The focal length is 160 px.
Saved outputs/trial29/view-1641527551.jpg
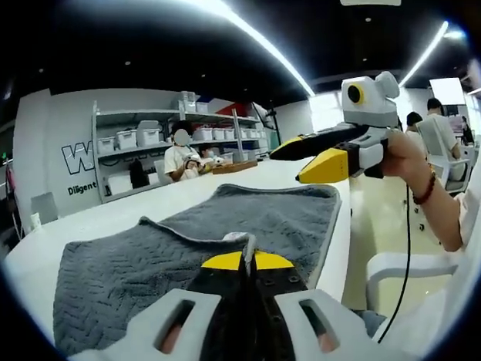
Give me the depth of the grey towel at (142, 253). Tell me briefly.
Estimated at 18.4 centimetres.
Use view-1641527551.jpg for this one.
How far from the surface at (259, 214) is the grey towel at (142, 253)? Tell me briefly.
Around 20.9 centimetres.
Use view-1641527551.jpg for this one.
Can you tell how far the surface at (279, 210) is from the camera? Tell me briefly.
29.2 centimetres, roughly.
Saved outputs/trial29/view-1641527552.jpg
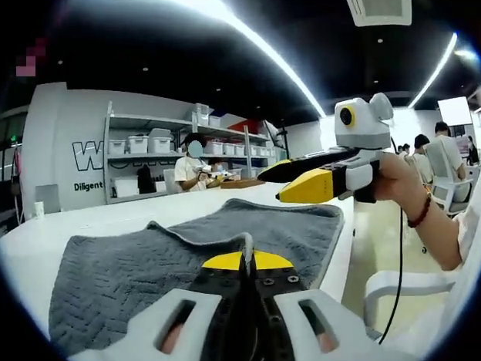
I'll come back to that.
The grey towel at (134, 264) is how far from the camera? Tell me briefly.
16.0 centimetres, roughly.
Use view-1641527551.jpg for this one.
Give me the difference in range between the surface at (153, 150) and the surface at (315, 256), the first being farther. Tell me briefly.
About 233.6 centimetres further away.
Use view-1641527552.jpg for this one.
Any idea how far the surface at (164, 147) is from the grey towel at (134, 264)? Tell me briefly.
Around 234.2 centimetres, point to point.
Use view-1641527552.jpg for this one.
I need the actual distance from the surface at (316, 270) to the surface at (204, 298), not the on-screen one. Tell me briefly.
~13.4 centimetres
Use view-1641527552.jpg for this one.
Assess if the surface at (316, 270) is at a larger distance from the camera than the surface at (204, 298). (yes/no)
yes
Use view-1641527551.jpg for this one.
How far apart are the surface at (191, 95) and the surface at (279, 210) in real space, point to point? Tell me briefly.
Best guess: 307.5 centimetres.
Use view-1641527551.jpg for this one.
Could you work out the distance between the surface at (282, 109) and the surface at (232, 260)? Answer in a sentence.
I'd say 613.2 centimetres.
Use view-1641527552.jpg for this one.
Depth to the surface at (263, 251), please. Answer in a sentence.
It's roughly 21.0 centimetres from the lens.
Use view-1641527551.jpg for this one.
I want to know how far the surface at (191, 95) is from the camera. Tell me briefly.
Estimated at 268.0 centimetres.
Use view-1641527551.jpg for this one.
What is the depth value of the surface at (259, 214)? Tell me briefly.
Somewhere near 29.2 centimetres.
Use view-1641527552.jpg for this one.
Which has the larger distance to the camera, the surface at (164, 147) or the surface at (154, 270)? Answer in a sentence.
That would be the surface at (164, 147).
